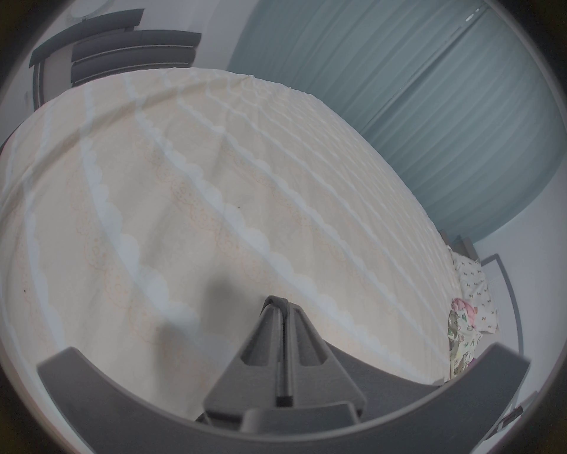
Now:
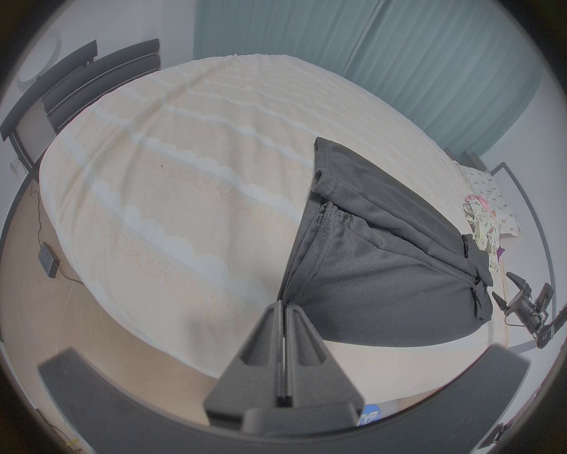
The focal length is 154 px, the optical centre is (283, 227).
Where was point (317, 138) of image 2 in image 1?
[268, 293]
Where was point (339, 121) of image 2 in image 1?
[335, 220]
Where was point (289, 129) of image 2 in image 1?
[225, 253]
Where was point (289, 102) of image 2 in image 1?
[268, 170]
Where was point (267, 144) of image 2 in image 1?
[155, 301]
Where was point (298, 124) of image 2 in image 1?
[252, 235]
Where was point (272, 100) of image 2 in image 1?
[240, 162]
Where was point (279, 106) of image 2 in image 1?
[243, 179]
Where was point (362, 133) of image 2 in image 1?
[363, 242]
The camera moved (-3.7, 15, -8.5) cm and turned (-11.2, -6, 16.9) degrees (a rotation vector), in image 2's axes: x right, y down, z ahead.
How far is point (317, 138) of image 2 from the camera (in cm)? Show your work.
Same point in image 1: (268, 293)
Lens distortion: too large to triangulate
Depth ≈ 19.6 cm
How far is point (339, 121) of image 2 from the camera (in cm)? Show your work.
Same point in image 1: (335, 220)
Lens distortion: too large to triangulate
Depth ≈ 27.1 cm
